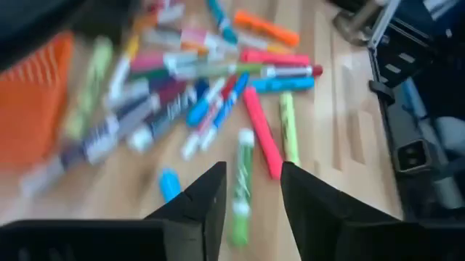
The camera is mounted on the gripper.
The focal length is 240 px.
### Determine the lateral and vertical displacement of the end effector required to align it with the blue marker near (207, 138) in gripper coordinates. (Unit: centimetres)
left by 4 cm; down by 4 cm

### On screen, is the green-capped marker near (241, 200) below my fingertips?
yes

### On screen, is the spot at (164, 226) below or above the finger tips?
below

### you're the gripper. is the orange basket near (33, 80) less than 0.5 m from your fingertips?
yes

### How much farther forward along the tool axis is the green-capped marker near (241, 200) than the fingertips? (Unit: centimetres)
roughly 9 cm

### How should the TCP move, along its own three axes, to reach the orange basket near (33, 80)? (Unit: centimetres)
left by 20 cm; up by 3 cm; forward by 13 cm

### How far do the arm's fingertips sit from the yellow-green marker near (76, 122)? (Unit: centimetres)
roughly 20 cm

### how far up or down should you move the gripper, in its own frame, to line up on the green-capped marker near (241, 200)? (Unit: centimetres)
down by 8 cm

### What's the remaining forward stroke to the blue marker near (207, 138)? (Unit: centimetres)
roughly 14 cm

